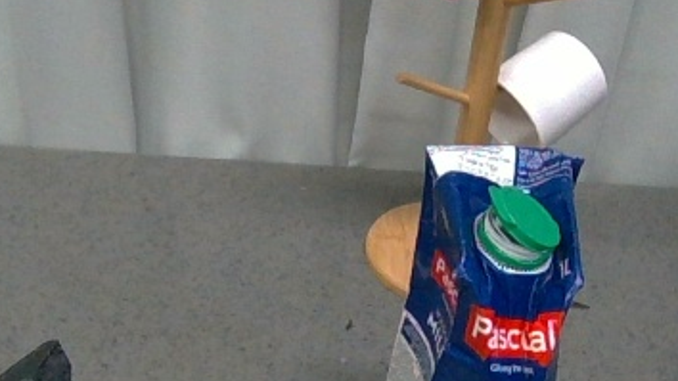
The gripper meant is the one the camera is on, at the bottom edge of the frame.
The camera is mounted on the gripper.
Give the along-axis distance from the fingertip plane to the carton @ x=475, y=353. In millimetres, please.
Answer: 149 mm
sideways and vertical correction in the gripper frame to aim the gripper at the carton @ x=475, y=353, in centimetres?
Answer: right 5.2 cm and down 11.8 cm
